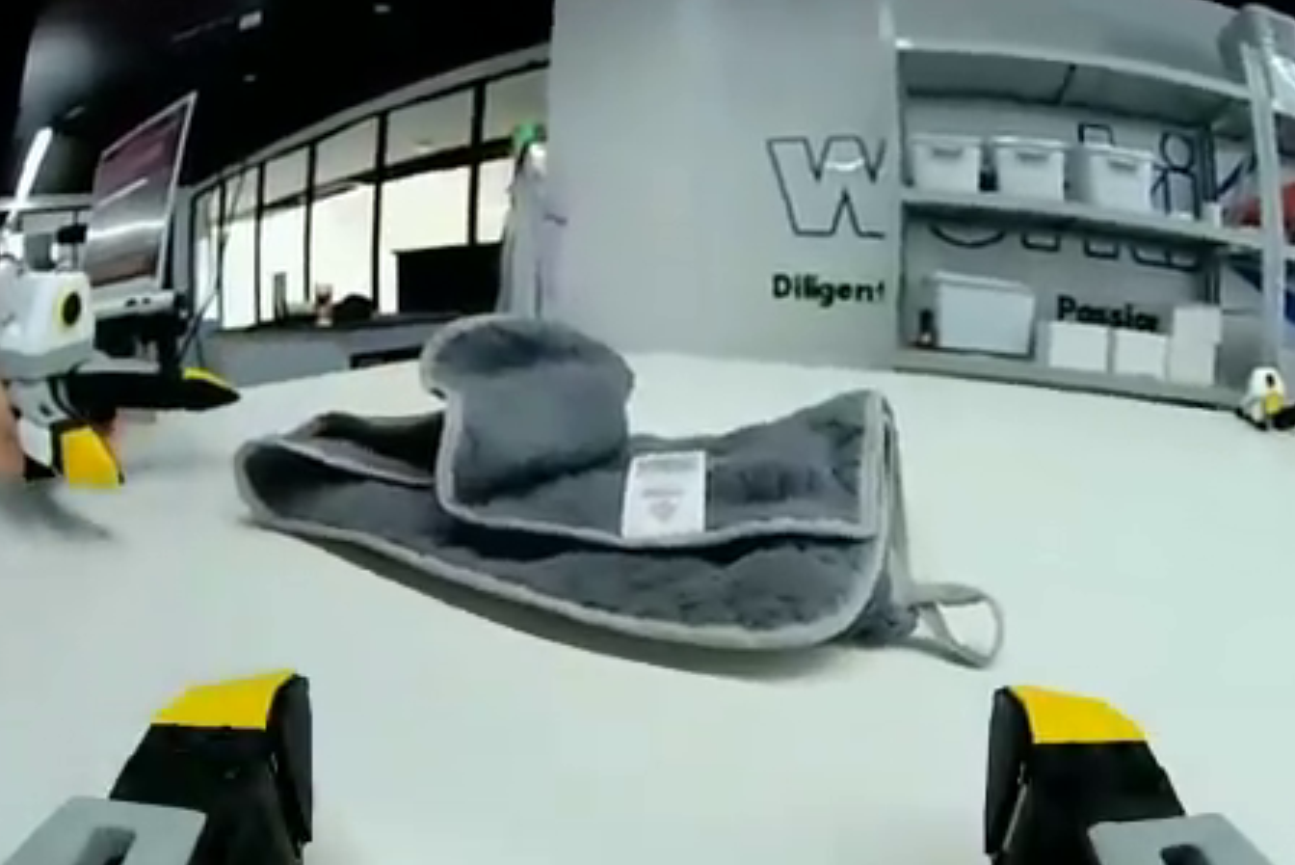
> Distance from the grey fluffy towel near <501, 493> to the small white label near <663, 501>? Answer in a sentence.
The grey fluffy towel near <501, 493> lies at a distance from the small white label near <663, 501> of about 7.1 cm.
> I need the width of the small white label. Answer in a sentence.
Measured across, the small white label comes to 3.0 cm.
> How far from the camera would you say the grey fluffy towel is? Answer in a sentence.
The grey fluffy towel is at a depth of 25.4 cm.
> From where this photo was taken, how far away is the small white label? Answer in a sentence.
The small white label lies at roughly 23.1 cm from the camera.
